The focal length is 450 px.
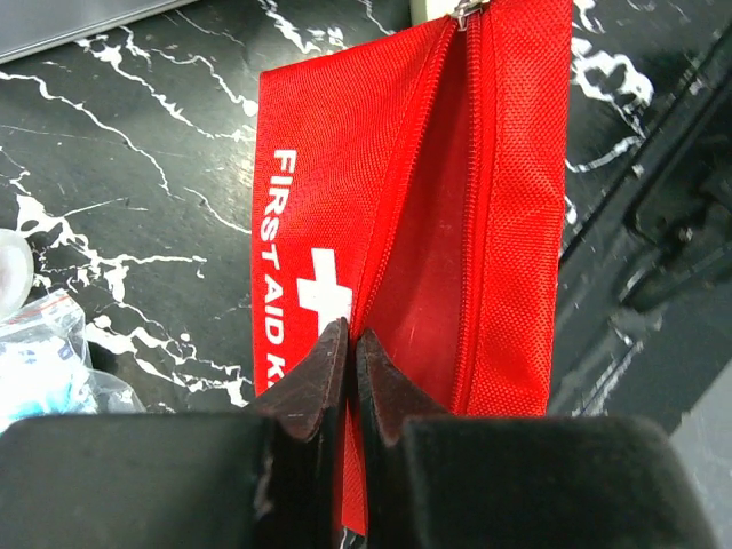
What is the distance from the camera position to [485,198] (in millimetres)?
133

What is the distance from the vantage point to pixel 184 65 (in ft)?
0.698

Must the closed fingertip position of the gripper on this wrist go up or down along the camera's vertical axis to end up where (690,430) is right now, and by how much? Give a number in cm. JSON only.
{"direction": "down", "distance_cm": 7.2}

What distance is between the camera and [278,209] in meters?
0.179

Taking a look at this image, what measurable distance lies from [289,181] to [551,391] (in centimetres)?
19.0

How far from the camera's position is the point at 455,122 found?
0.443 feet

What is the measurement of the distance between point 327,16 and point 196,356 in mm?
184

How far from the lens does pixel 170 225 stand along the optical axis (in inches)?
8.91

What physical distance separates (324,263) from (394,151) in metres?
0.046

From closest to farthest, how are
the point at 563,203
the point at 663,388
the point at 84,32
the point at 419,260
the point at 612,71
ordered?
the point at 563,203, the point at 419,260, the point at 84,32, the point at 612,71, the point at 663,388

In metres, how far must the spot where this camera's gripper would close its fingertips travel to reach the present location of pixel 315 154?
0.068

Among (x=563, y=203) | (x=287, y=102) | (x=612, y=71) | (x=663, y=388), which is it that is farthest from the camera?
(x=663, y=388)

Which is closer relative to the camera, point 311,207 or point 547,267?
point 547,267

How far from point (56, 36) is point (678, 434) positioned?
0.392 m

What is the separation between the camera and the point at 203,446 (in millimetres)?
32

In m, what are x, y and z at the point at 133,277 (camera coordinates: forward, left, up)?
(0.230, 0.116, 0.000)

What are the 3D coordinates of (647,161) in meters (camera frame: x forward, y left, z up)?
(0.233, -0.153, 0.061)

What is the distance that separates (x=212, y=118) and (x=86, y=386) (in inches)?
5.66

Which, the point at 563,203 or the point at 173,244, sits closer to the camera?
the point at 563,203

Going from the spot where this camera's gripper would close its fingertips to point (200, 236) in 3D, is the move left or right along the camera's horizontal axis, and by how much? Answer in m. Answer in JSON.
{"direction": "left", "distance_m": 0.078}

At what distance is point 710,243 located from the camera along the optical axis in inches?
9.13

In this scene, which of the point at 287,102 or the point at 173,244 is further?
the point at 173,244

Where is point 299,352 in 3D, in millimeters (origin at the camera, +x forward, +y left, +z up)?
(174, 23, -29)

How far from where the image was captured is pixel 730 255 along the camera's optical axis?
23.1 cm

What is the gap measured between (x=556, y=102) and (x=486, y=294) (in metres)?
0.058

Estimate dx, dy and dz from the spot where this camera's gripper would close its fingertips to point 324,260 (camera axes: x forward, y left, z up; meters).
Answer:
(0.009, 0.010, 0.025)

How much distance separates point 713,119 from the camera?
227mm
